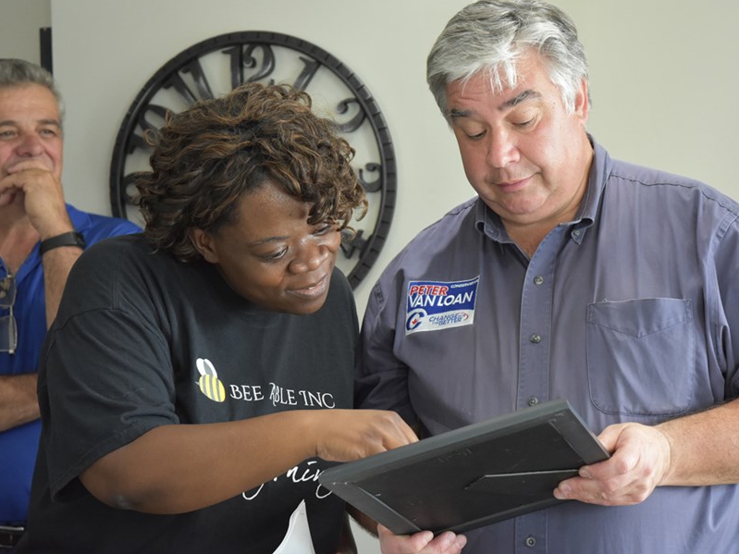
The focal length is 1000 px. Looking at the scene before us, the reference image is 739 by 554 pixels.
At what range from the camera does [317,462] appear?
161cm

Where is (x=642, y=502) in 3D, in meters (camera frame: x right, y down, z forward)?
(0.40, 0.33, 1.46)

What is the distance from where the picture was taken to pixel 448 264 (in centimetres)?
174

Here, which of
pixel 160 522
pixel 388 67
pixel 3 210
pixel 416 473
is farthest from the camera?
pixel 388 67

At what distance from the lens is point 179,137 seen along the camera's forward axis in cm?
149

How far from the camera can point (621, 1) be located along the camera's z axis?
2907 mm

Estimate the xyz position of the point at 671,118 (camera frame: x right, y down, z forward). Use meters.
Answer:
(0.86, -0.45, 2.81)

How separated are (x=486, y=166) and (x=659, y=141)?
141 cm

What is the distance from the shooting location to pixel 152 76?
313 cm

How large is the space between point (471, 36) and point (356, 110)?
138 cm

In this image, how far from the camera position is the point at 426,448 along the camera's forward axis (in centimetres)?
118

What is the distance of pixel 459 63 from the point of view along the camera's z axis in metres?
1.56

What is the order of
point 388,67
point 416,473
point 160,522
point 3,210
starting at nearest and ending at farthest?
1. point 416,473
2. point 160,522
3. point 3,210
4. point 388,67

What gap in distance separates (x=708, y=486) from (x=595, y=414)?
0.65 ft

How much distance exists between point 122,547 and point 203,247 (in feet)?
1.48

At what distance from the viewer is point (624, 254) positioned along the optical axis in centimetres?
156

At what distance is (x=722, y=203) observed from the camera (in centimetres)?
152

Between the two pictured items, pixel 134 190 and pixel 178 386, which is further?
pixel 134 190

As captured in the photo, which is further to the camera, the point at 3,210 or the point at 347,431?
the point at 3,210

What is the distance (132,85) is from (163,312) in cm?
190

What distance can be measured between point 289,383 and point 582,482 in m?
0.50

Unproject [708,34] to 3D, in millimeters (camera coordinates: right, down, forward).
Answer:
(937, -671, 2751)

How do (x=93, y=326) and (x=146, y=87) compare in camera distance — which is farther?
(x=146, y=87)
